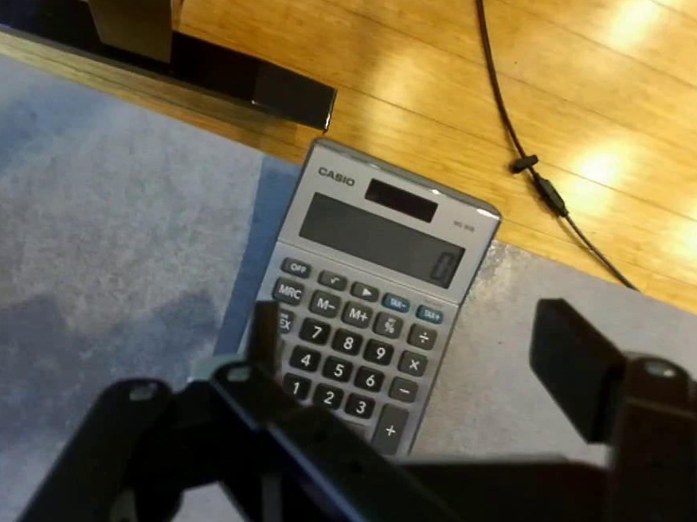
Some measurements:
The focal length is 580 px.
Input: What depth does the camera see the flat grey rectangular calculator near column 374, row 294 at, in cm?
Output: 29.0
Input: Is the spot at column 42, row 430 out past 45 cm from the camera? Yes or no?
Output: No
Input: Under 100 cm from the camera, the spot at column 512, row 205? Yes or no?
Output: No
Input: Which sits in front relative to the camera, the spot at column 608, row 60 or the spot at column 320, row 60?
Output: spot at column 320, row 60
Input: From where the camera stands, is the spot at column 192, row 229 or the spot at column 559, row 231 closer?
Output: spot at column 192, row 229
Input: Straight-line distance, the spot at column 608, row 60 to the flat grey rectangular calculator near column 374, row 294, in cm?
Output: 124.8
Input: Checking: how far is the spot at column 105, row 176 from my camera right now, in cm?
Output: 26.7
